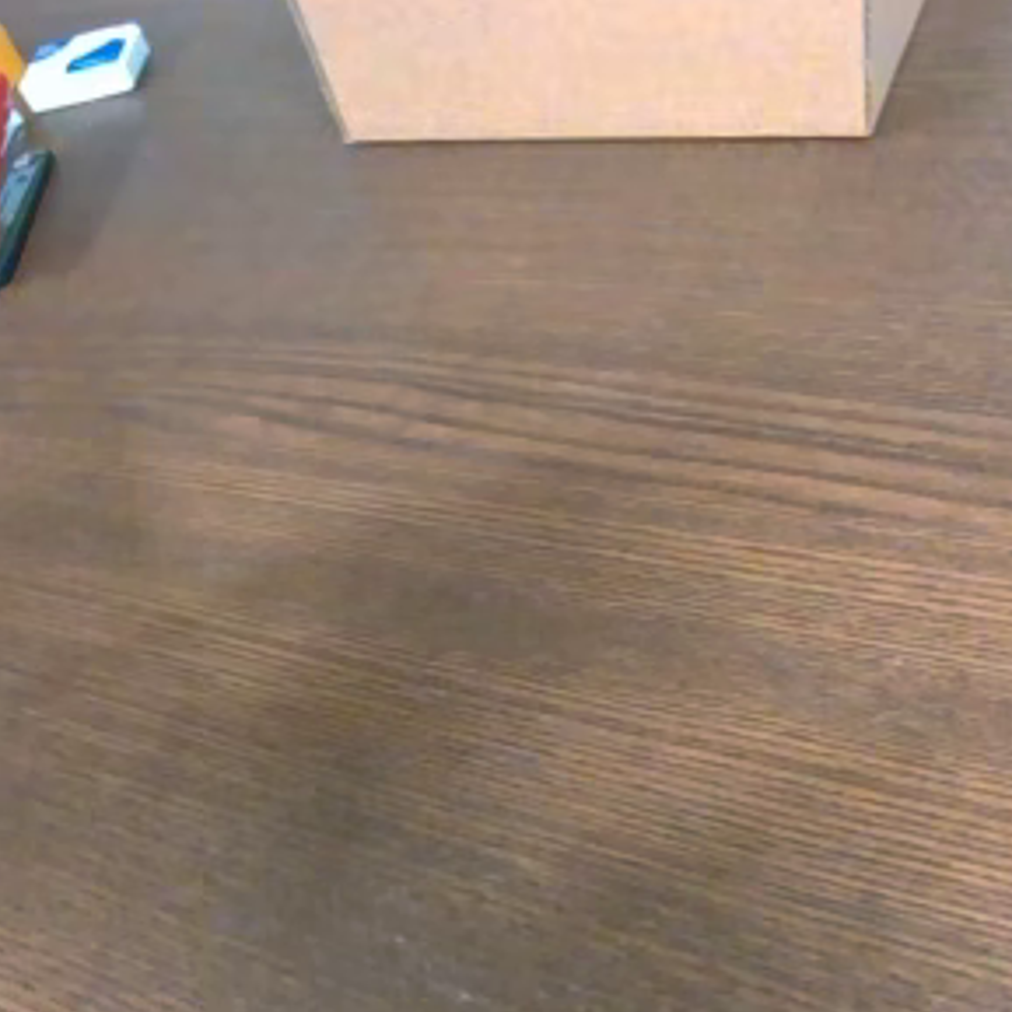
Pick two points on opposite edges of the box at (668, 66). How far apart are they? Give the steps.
Real span ~ 19.6 cm
Edges: (316, 66), (894, 66)
Span in pixels = 894 - 316 = 578 px
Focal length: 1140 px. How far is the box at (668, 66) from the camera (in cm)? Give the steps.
Distance from the camera = focal length * real span / span in pixels = 1140 * 19.6 / 578 = 38.7 cm
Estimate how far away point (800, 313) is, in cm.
30.7
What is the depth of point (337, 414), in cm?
33.0
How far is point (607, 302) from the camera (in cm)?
33.0
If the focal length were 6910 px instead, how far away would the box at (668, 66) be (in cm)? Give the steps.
Distance from the camera = focal length * real span / span in pixels = 6910 * 19.6 / 578 = 234.3 cm
